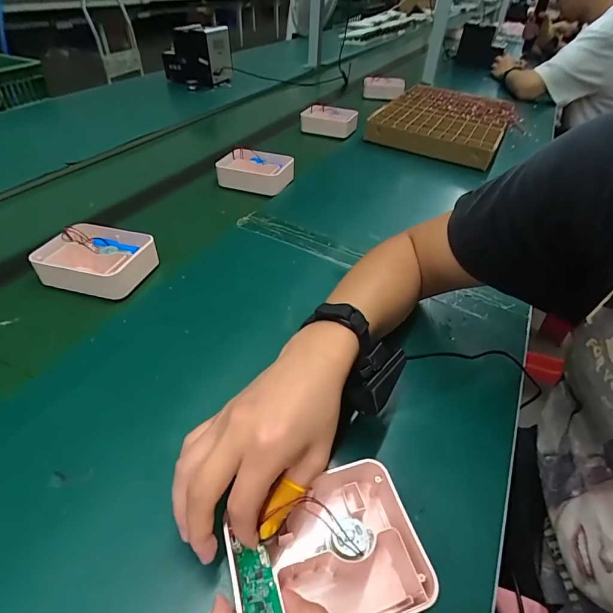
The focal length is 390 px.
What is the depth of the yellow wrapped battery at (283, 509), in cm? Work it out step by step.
Endpoints: (300, 486), (260, 542)
Physical size ≈ 4.7 cm
Size in pixels = √((300 − 260)² + (542 − 486)²) = 69 px
Depth = focal length × physical size / size in pixels = 390 × 4.7 / 69 = 26.6 cm
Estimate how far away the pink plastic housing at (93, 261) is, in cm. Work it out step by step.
Endpoints: (35, 250), (152, 271)
Physical size ≈ 16.0 cm
Size in pixels = √((152 − 35)² + (271 − 250)²) = 119 px
Depth = focal length × physical size / size in pixels = 390 × 16.0 / 119 = 52.4 cm
